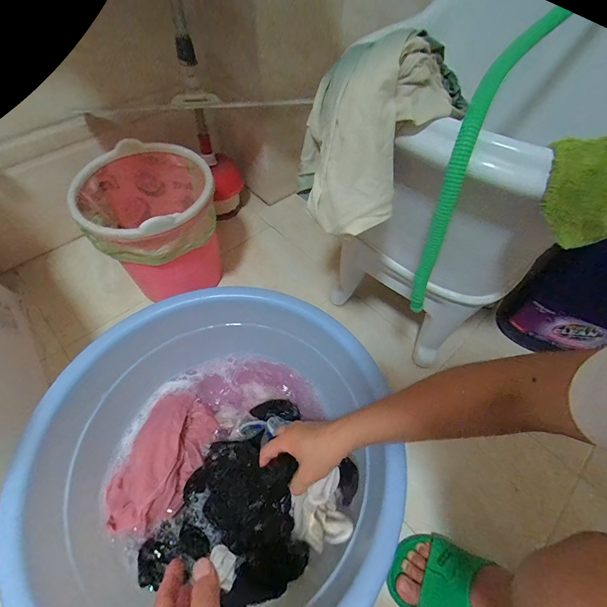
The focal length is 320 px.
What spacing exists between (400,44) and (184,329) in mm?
498

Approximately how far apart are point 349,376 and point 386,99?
39.7 cm

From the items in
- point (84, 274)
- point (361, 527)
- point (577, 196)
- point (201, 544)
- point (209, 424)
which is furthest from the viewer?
point (84, 274)

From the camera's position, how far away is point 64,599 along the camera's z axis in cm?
35.7

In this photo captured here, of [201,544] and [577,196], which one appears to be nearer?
[577,196]

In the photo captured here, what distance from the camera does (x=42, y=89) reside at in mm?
659

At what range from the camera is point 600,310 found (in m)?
0.608

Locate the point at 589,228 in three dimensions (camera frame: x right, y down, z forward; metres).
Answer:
(0.269, -0.070, 0.304)

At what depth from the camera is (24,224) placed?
0.755m

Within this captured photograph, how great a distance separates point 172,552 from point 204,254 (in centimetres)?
56.8

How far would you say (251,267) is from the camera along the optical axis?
883 mm

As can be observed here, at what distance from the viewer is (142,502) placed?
1.606 feet

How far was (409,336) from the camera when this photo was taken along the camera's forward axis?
29.35 inches

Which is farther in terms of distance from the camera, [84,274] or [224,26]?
[84,274]

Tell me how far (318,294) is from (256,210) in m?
0.349

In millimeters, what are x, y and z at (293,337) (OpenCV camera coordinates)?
(-19, 63, 607)

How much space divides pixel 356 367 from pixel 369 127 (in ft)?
1.139

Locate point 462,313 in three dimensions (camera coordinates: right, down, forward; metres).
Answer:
(0.283, 0.017, 0.576)

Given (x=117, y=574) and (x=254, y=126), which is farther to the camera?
(x=254, y=126)

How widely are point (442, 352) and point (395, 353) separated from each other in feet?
0.371

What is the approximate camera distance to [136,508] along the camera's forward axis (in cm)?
48.3

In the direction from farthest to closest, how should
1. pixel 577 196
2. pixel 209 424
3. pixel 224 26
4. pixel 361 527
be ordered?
pixel 224 26 → pixel 209 424 → pixel 361 527 → pixel 577 196

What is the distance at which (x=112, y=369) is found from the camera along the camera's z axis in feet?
1.660
